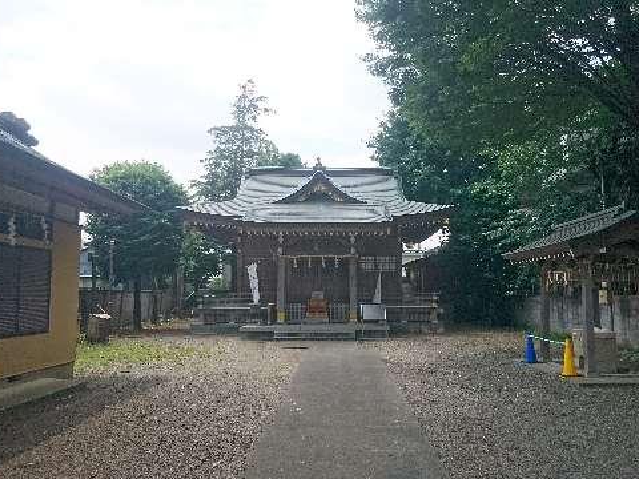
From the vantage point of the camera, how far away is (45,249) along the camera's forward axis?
1024cm

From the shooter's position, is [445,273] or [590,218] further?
[445,273]

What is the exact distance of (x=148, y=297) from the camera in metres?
29.9

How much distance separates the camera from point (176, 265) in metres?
27.0

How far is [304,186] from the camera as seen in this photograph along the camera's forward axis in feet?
84.7

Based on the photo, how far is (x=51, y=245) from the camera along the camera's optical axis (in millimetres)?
10417

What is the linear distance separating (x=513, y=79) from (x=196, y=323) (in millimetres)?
15332

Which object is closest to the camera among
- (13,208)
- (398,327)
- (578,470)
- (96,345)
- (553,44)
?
(578,470)

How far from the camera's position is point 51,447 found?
20.4ft

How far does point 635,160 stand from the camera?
46.1 ft

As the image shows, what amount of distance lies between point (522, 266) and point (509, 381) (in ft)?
47.5

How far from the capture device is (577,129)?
15094mm

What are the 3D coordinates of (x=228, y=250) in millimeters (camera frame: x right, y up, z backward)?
(-5940, -740, -38157)

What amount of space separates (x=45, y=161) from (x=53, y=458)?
3967 millimetres

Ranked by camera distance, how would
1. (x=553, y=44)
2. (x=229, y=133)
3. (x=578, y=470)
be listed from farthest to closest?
(x=229, y=133), (x=553, y=44), (x=578, y=470)

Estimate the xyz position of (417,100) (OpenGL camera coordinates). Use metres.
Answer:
(2.34, 3.32, -13.74)

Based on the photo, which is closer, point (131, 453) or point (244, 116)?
point (131, 453)

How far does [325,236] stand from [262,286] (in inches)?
138

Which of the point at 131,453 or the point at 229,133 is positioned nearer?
the point at 131,453

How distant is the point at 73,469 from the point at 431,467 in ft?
11.0

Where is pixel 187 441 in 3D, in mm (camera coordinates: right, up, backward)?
(-1483, -2265, -6572)

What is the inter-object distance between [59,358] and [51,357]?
317 mm

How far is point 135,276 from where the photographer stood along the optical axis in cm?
2585
